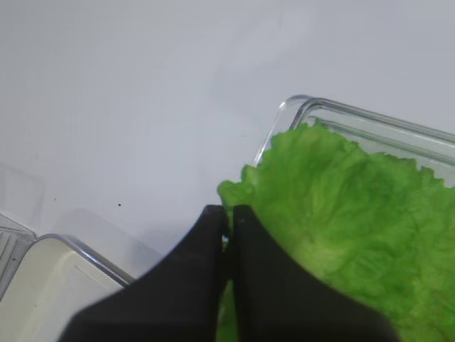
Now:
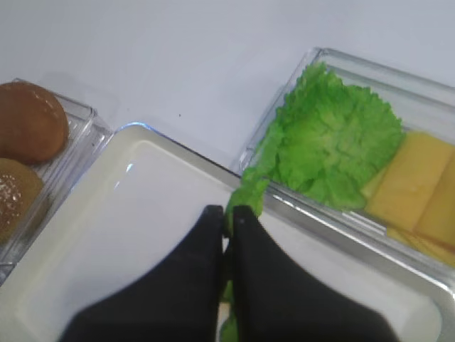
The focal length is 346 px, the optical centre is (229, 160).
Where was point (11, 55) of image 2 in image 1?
out of view
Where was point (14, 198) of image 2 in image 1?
out of view
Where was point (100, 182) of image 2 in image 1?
[21, 321]
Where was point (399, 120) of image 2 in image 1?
out of view
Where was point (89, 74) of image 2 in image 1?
[13, 152]
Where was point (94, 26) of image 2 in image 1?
[18, 82]
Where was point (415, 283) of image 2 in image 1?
out of view
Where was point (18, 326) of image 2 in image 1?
out of view
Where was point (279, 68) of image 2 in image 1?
[252, 117]
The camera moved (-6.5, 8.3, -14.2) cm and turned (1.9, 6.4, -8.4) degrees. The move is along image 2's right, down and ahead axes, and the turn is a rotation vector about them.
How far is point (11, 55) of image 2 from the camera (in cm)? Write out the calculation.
Same point in image 1: out of view, so can't triangulate
Estimated depth: about 51.8 cm
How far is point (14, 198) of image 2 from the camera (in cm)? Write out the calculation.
Same point in image 1: out of view, so can't triangulate
Estimated depth: about 35.7 cm
